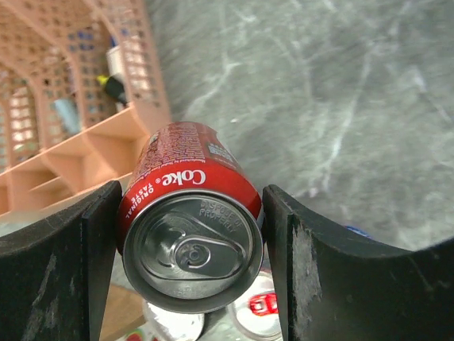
Q1. Looking at the picture, what's the actual width of the can near (x=189, y=218)?
A: 10.6 cm B: 1.7 cm C: 5.7 cm D: 3.1 cm
A1. C

Q2. depth of the can near (x=189, y=218)
A: 11.5 cm B: 5.7 cm
A2. A

Q3. What would a ruler say the can near (x=189, y=218) is, lengthwise?
A: 28.7 cm B: 16.3 cm C: 9.3 cm D: 50.4 cm
A3. C

